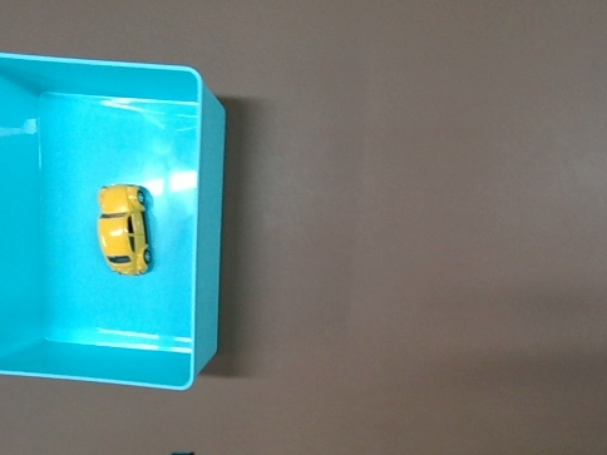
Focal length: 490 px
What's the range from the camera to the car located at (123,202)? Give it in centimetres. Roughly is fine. 55 centimetres
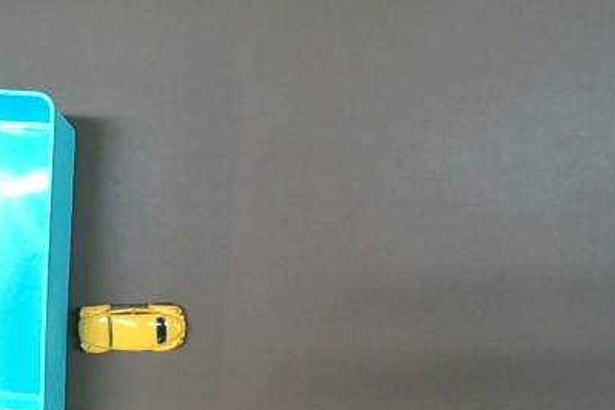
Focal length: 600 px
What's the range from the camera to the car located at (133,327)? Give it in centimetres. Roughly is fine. 58 centimetres
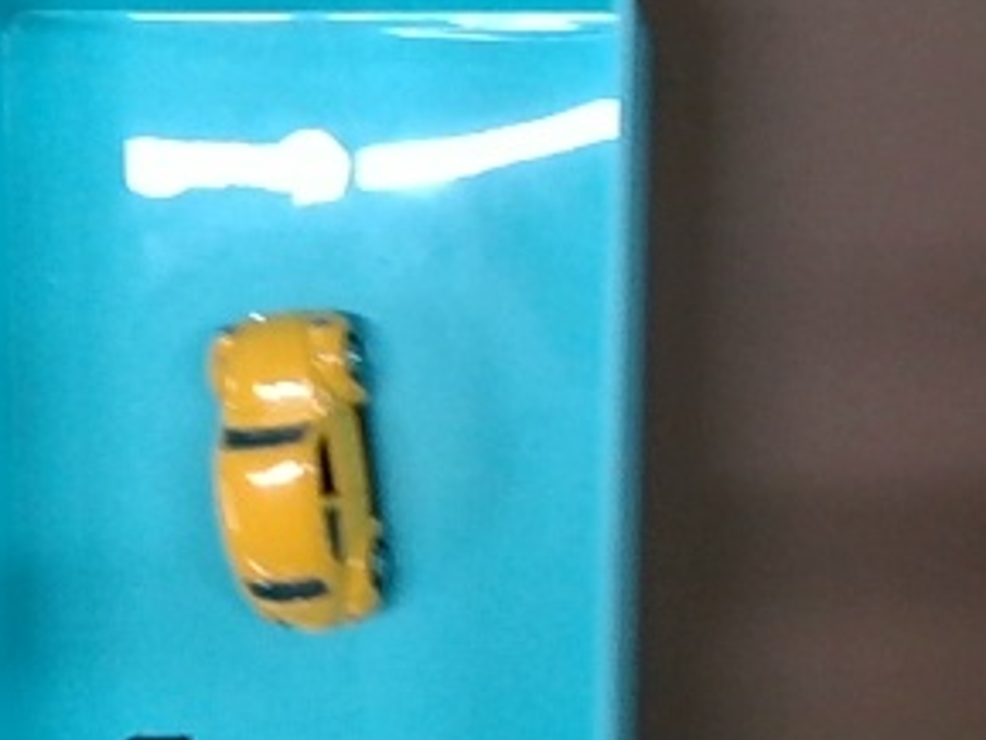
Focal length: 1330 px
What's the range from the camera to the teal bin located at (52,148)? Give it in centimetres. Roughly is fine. 45 centimetres
